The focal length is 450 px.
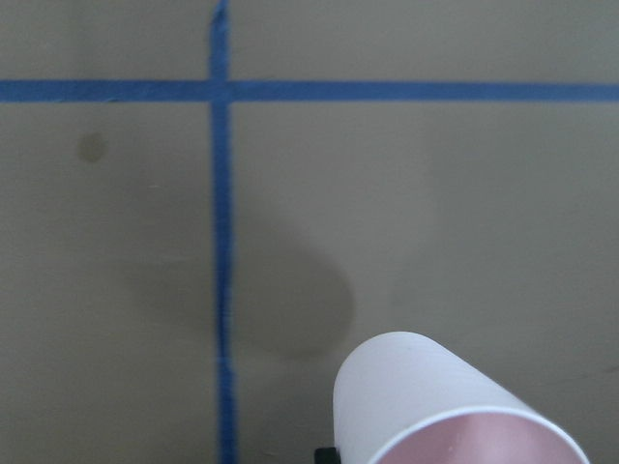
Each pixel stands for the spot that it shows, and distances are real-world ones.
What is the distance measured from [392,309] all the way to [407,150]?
0.089 meters

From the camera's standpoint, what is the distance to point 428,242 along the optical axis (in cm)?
25.2

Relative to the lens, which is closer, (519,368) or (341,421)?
(341,421)

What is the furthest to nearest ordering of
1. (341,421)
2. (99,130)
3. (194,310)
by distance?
1. (194,310)
2. (99,130)
3. (341,421)

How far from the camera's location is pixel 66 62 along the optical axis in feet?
0.676

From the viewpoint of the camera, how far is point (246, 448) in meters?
0.250

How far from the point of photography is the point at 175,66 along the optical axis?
21.5 centimetres

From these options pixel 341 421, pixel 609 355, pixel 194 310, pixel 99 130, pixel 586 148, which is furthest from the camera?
pixel 609 355

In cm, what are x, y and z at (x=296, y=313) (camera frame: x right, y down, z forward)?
(-0.7, 4.3, 24.4)

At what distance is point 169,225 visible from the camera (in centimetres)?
22.5

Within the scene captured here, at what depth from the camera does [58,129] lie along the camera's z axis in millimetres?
210

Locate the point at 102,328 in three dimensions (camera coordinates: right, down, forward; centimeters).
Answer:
(-10.5, 4.7, 22.7)

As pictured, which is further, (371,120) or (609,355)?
(609,355)

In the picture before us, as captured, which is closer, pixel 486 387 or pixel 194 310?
pixel 486 387

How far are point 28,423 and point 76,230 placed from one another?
103 millimetres

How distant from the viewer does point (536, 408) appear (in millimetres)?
282

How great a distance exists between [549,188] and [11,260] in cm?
28.9

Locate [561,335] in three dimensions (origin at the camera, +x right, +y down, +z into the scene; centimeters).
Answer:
(15.6, 6.3, 27.8)

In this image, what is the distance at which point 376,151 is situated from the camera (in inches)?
9.42

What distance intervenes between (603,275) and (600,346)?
0.047 metres

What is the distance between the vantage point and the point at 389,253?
0.249m

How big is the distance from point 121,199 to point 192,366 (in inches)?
3.70

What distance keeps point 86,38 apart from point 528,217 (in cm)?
25.0
